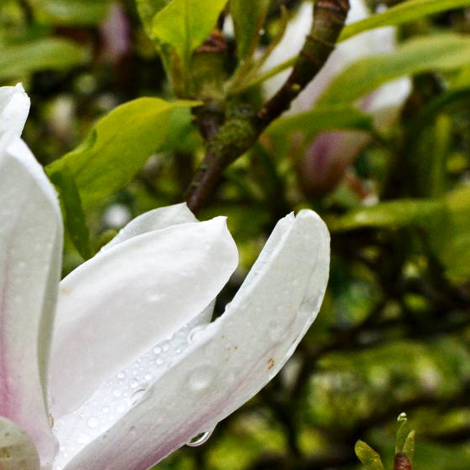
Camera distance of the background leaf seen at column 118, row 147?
39.8 cm.
